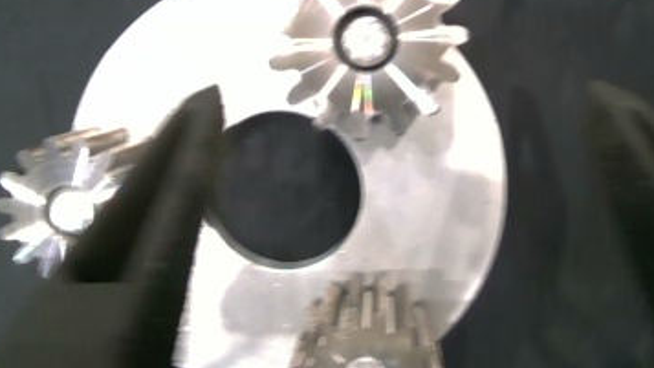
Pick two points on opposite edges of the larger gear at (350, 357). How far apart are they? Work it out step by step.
Physical size: about 3.9 cm
Edge pixels: (292, 357), (440, 357)
Apparent size = 440 - 292 = 148 px
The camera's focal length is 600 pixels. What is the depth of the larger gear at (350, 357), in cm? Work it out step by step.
Depth = focal length * physical size / apparent size = 600 * 3.9 / 148 = 15.8 cm
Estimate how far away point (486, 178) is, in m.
0.180
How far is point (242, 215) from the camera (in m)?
0.192
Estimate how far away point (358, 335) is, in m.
0.154
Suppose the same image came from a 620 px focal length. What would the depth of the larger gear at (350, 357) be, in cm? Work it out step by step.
Depth = focal length * physical size / apparent size = 620 * 3.9 / 148 = 16.3 cm
